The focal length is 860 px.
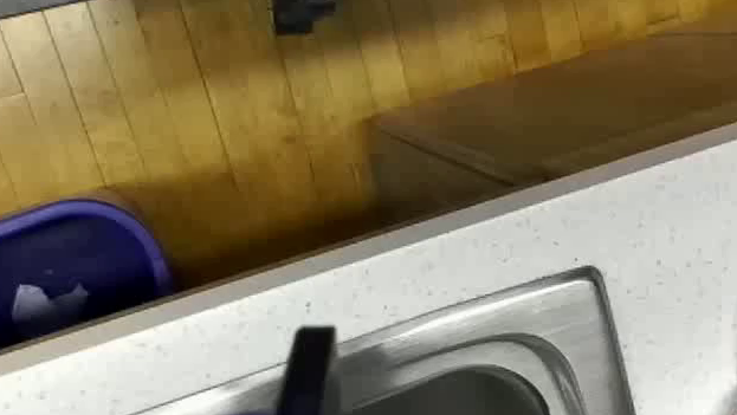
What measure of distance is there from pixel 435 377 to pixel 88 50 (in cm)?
90.9

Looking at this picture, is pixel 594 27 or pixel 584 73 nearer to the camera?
pixel 584 73

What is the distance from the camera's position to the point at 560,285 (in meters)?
0.475

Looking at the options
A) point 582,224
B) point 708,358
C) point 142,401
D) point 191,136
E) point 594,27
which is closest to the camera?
point 142,401

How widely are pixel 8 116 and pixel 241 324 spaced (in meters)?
0.899

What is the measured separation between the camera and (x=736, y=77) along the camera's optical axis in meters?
0.900

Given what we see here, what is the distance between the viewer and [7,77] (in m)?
1.204

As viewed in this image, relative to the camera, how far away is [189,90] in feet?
4.137

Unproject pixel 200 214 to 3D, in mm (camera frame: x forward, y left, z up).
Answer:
(1296, 248, -12)

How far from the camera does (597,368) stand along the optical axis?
1.606 feet

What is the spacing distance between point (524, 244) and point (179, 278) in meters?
0.919

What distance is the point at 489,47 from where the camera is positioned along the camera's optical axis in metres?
1.347

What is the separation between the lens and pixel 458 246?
460 millimetres

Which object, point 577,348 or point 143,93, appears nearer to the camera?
point 577,348

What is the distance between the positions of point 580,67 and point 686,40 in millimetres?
151

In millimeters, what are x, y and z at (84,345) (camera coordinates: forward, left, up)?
(430, 140, -69)

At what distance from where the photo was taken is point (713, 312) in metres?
0.503

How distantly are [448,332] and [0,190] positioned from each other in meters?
0.946

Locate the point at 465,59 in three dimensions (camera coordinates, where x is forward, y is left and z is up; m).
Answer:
(1.343, -0.151, 0.227)

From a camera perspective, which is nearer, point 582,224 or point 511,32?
point 582,224

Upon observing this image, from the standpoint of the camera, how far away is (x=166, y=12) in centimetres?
123.5

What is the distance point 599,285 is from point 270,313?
18.5cm

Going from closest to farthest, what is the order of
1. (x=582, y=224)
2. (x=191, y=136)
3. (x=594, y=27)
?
(x=582, y=224) → (x=191, y=136) → (x=594, y=27)
